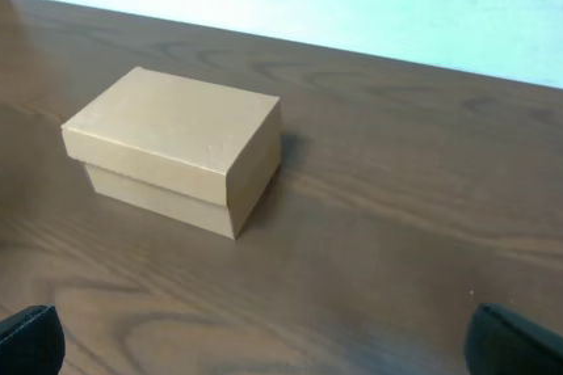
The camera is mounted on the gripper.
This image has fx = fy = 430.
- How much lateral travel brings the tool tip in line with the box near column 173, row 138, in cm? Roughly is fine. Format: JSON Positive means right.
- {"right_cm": -9}
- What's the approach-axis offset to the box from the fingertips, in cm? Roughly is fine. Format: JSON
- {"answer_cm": 33}
